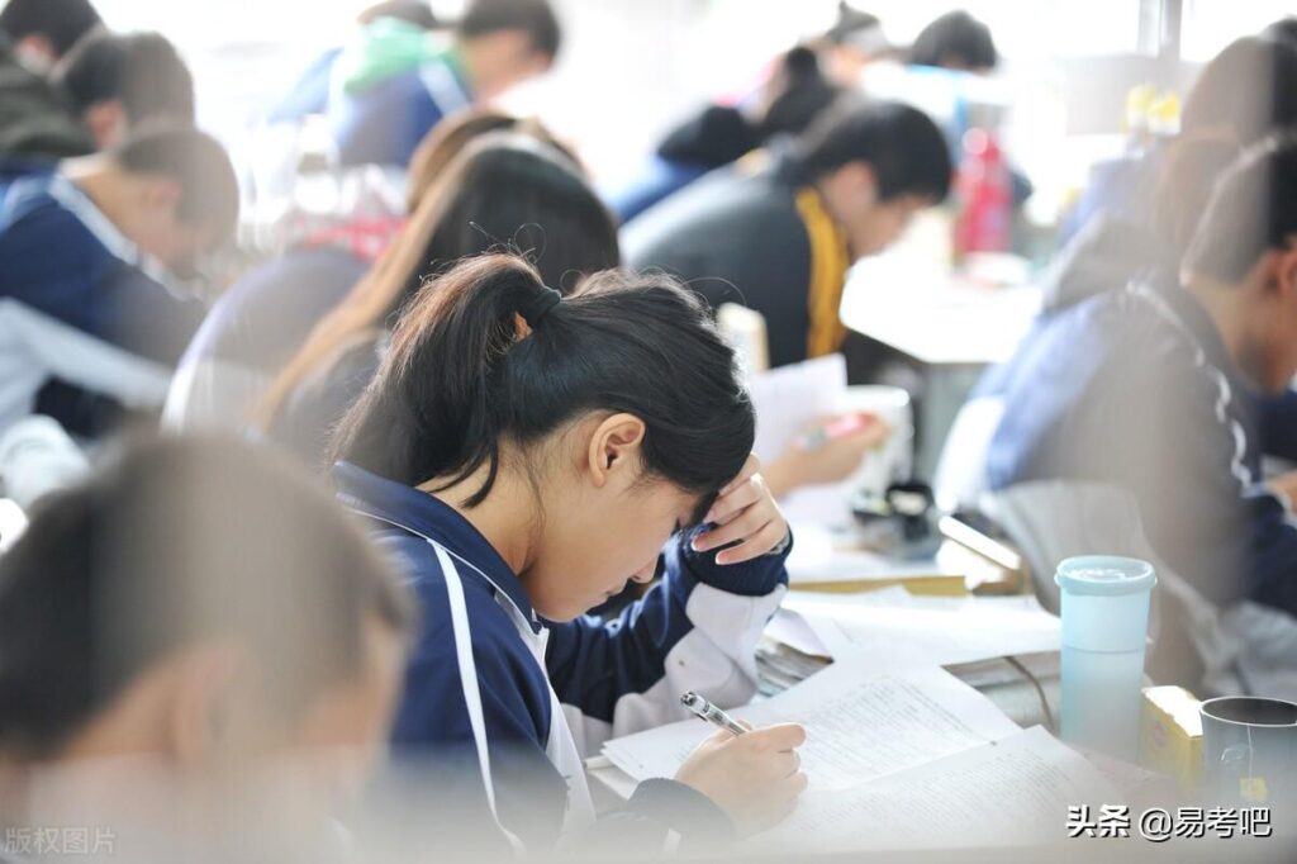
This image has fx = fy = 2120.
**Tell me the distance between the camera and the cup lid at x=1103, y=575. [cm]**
154

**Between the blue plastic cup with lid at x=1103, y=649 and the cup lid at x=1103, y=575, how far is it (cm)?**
5

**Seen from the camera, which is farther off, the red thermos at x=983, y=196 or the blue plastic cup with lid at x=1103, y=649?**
red thermos

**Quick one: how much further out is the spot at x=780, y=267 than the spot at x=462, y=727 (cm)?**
148

